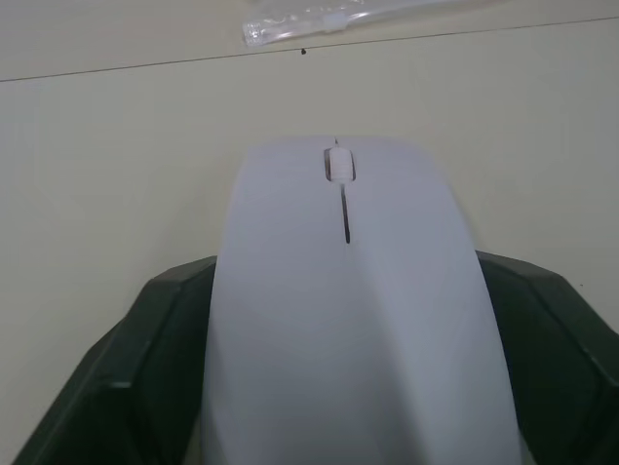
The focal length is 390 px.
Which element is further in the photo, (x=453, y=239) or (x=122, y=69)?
(x=122, y=69)

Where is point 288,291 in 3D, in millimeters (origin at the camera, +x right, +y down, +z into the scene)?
(-4, 11, 72)

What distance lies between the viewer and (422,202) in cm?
8.7

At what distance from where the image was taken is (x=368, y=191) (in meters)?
0.087

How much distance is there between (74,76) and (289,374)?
0.198 metres

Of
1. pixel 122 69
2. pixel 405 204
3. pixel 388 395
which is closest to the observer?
pixel 388 395

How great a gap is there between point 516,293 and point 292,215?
4.7 cm

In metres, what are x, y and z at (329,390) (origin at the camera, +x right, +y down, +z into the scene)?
(0.003, 0.027, 0.064)

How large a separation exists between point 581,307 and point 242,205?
2.70 inches

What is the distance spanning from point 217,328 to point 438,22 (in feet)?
0.690

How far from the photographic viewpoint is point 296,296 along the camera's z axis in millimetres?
71

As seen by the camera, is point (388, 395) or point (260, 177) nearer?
point (388, 395)

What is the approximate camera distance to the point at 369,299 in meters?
0.069

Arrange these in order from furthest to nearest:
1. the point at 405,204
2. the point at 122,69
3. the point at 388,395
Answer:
the point at 122,69 → the point at 405,204 → the point at 388,395

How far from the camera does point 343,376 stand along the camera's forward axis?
0.064m

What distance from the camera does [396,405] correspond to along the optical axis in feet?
0.201

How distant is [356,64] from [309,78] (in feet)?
0.085

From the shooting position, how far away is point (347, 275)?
2.86 inches

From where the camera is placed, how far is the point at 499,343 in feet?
0.231

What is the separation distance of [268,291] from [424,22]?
7.78 inches

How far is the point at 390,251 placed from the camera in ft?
0.247

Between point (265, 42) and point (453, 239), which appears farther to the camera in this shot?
point (265, 42)

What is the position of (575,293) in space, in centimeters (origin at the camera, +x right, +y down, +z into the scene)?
(4.6, 1.1, 6.6)
